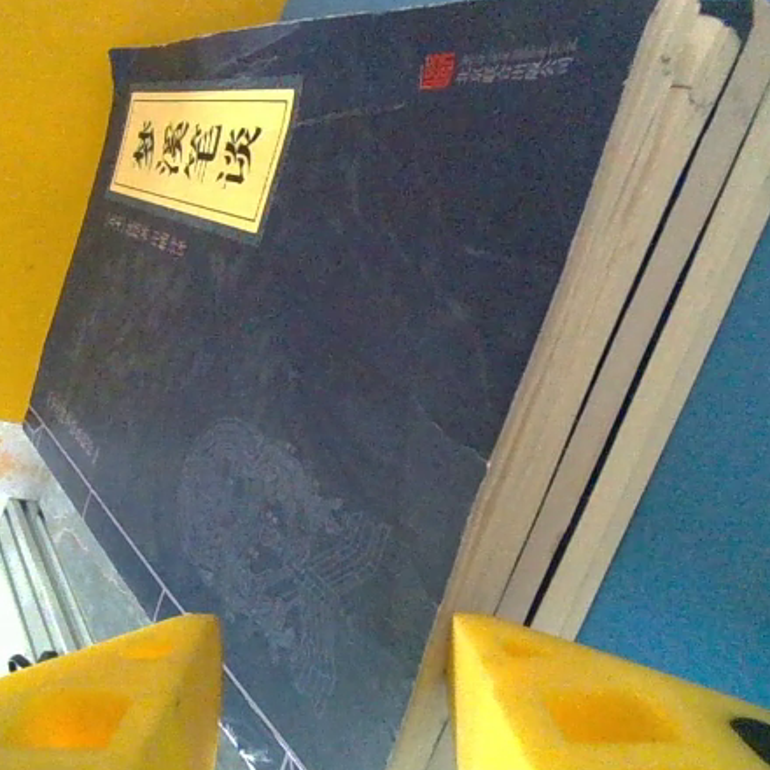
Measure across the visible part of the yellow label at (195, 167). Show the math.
Actual size ≈ 3.0 cm
Edges: (184, 212), (215, 90)
Size in the image = sqrt((215 - 184)^2 + (212 - 90)^2) = 126 px
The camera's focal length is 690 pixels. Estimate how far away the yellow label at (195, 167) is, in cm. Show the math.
Depth = focal length * actual size / size in the image = 690 * 3.0 / 126 = 16.4 cm
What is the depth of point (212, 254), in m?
0.152
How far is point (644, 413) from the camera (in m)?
0.103
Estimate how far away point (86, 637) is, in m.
0.552
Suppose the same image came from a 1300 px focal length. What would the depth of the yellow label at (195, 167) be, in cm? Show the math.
Depth = focal length * actual size / size in the image = 1300 * 3.0 / 126 = 31.0 cm
